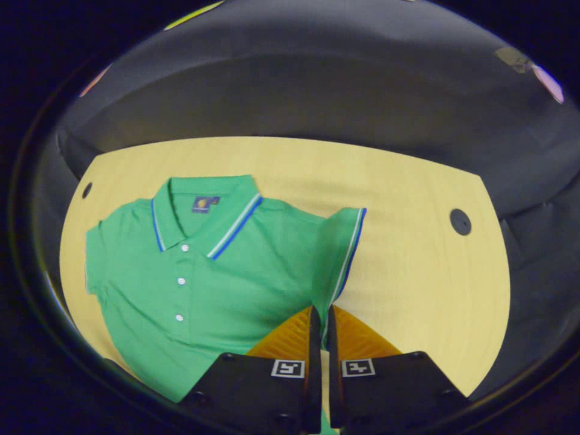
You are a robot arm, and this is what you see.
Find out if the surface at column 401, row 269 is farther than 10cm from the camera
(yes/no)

Yes

